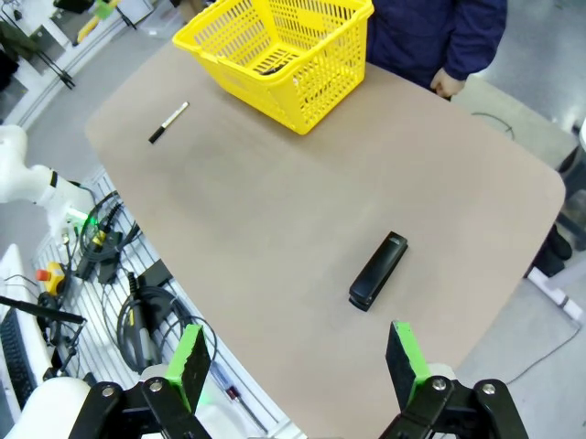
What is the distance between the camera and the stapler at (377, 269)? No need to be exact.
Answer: Its depth is about 0.44 m.
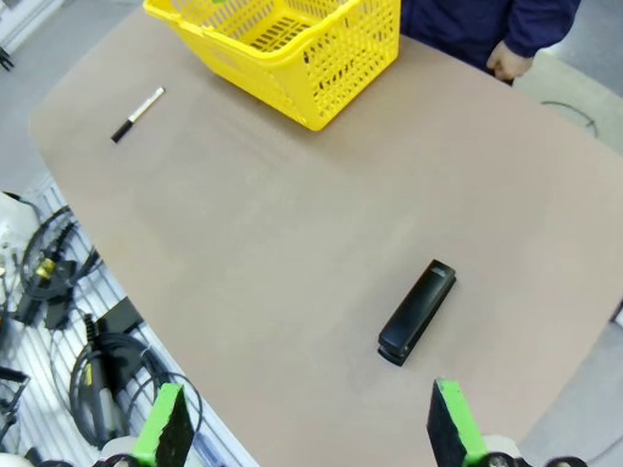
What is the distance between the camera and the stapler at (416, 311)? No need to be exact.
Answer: Its depth is about 0.44 m.
